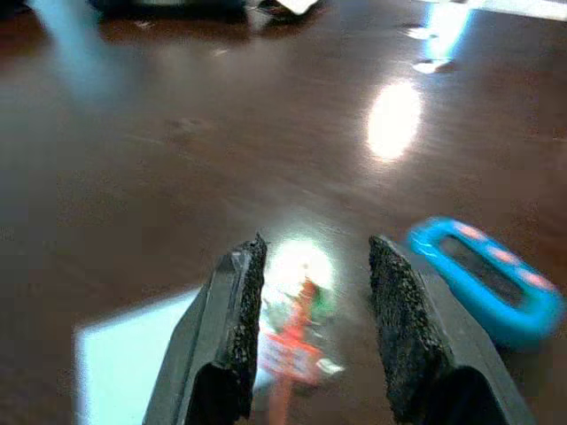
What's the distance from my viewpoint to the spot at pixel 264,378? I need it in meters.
0.138
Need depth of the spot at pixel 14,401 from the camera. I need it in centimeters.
13.7
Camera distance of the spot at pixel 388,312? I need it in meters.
0.092
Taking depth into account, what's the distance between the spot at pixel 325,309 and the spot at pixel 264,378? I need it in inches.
1.6
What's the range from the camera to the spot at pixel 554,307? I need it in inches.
5.8
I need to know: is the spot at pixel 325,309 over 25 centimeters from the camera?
no
